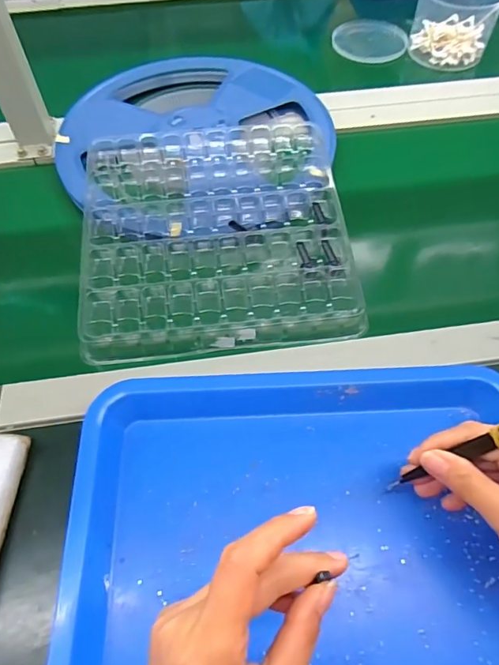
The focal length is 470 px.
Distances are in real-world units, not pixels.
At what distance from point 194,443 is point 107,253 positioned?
20.4 cm

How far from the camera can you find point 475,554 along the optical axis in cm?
32.4

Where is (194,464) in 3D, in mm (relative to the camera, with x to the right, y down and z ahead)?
(-42, 102, 359)

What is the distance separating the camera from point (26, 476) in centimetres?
36.0

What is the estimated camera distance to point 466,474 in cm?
28.3

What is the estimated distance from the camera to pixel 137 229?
46.6 cm

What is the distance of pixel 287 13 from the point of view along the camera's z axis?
109.9 centimetres

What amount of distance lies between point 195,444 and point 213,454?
0.02 metres

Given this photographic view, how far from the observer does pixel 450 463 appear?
28.9 centimetres

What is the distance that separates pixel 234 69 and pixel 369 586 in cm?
61.7

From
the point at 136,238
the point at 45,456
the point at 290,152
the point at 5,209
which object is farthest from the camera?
the point at 5,209

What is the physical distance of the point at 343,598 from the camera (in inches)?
12.07

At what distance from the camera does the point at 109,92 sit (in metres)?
0.59

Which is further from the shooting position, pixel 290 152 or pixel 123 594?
pixel 290 152

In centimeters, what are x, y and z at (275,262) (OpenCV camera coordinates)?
(2.4, -6.6, 44.8)

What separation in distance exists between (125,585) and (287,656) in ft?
0.49

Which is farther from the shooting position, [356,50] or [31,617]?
[356,50]

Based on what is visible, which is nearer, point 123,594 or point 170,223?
point 123,594

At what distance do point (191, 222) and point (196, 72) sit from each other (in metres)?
0.28

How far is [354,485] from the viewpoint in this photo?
0.35 metres

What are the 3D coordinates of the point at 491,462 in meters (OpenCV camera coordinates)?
(0.151, 0.081, 0.291)

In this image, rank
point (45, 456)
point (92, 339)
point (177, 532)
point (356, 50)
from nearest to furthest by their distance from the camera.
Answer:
point (177, 532), point (45, 456), point (92, 339), point (356, 50)

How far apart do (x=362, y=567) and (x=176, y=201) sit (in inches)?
14.49
